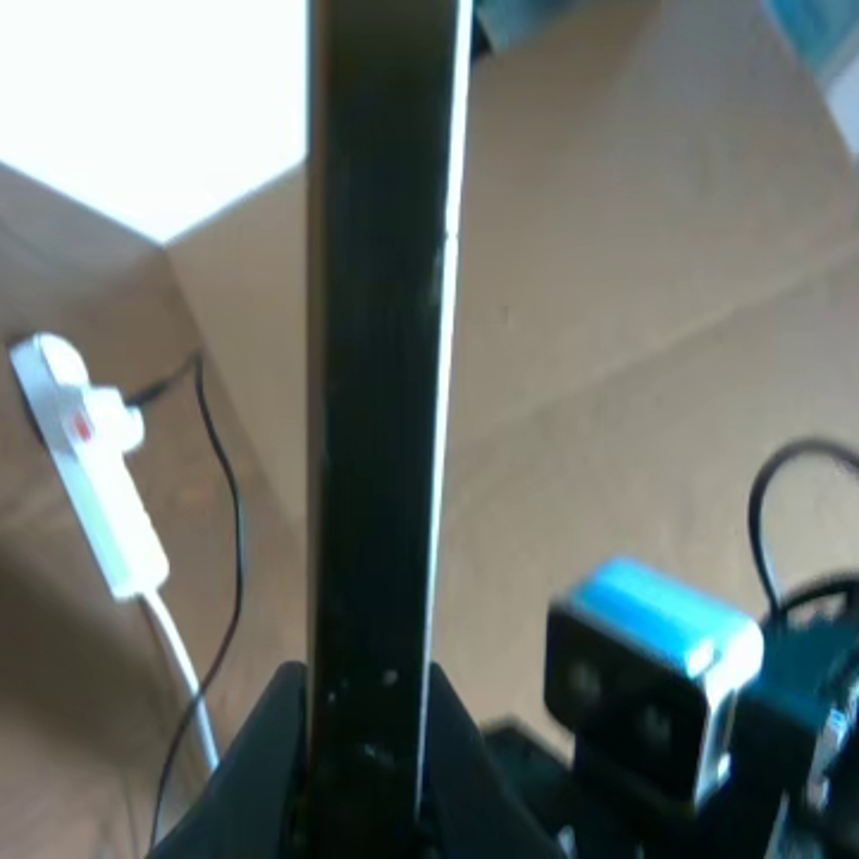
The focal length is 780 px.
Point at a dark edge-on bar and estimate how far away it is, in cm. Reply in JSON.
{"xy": [390, 44], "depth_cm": 5.3}
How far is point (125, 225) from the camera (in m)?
0.955
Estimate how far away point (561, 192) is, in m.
0.937
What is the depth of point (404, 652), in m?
0.066
